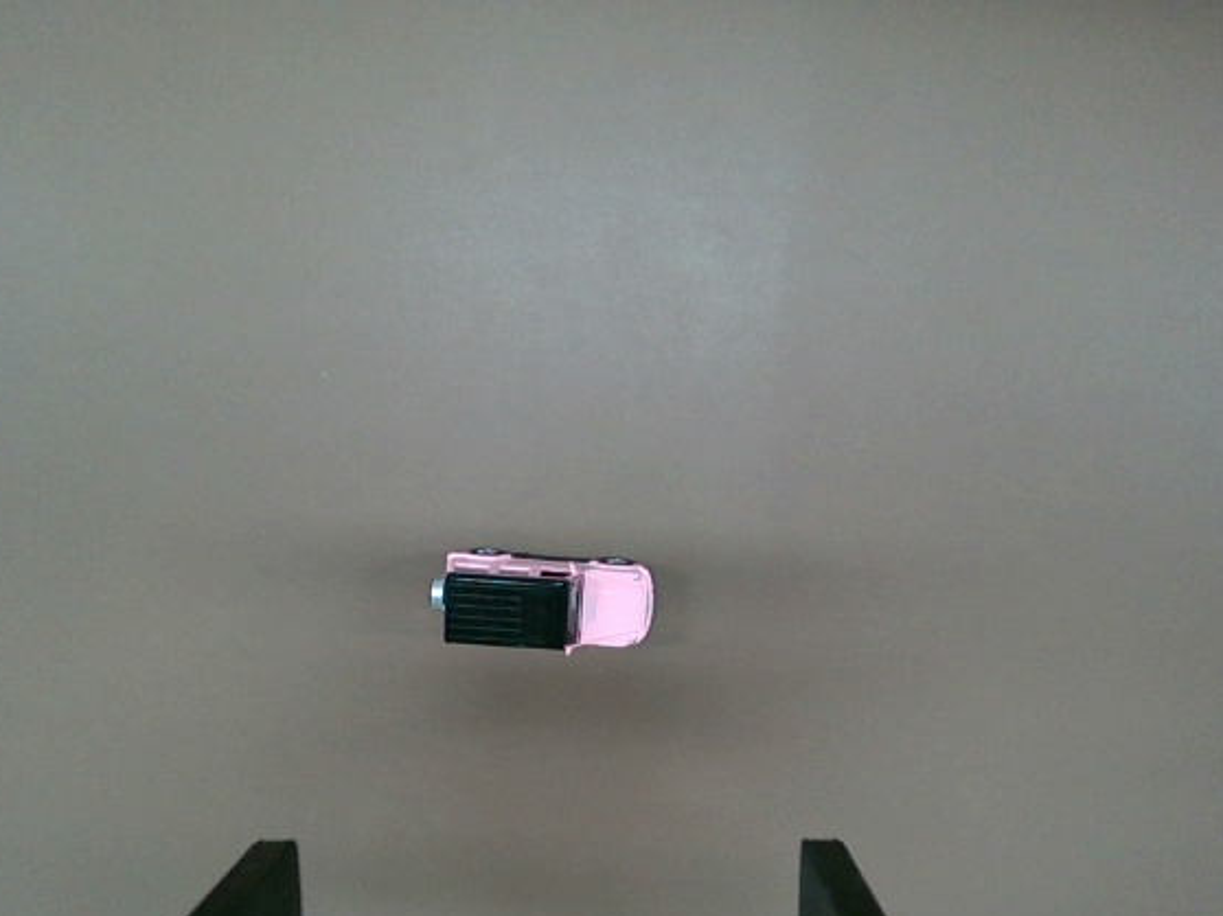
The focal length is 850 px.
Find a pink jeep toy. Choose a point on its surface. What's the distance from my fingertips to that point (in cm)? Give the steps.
Where the fingertips would meet: pixel (551, 856), depth ~ 16.4 cm
Pink jeep toy: pixel (498, 597), depth ~ 48.3 cm
Forward = object depth - fingertip depth = 48.3 - 16.4 = 31.9 cm
Right of the fingertips ~ -5.0 cm
Down from the fingertips ~ -2.7 cm
Distance = sqrt(forward**2 + right**2 + down**2) = sqrt(31.9**2 + (-5.0)**2 + (-2.7)**2) = 32.4 cm
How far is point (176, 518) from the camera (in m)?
0.533
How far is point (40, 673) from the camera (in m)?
0.551
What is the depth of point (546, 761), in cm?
55.9
